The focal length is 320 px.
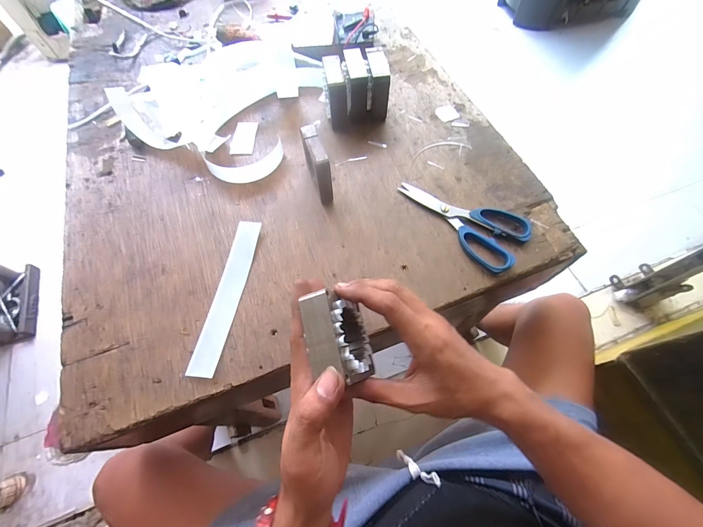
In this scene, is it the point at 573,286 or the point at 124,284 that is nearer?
the point at 124,284

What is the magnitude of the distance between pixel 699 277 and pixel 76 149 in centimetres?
148.7

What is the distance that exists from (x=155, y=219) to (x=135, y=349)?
0.176m

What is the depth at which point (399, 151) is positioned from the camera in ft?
1.606

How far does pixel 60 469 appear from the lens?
2.916ft

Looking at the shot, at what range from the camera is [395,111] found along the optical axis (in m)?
0.529

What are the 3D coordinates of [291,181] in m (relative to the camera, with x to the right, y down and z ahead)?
(-0.087, -0.120, 0.463)

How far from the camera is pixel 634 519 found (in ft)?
0.845

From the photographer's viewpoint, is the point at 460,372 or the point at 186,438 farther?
the point at 186,438

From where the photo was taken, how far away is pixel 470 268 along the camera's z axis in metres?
0.396

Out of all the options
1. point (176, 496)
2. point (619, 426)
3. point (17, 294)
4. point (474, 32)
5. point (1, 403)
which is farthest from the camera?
point (474, 32)

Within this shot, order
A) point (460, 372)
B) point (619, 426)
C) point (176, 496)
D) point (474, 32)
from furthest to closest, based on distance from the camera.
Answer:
point (474, 32) > point (619, 426) > point (176, 496) > point (460, 372)

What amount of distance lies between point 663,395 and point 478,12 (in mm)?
2343

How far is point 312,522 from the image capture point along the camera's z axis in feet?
0.750

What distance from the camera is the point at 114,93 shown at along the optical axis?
47.6 cm

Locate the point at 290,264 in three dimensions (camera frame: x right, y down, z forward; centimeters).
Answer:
(-7.7, 0.2, 40.3)

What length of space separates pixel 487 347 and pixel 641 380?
378 millimetres

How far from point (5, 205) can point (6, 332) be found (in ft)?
2.046

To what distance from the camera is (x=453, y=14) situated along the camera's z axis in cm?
202.3

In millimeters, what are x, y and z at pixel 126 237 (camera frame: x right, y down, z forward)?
(-300, -35, 423)

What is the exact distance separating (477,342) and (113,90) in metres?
0.911

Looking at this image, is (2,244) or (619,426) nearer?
(619,426)

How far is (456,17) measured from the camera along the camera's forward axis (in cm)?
200.2
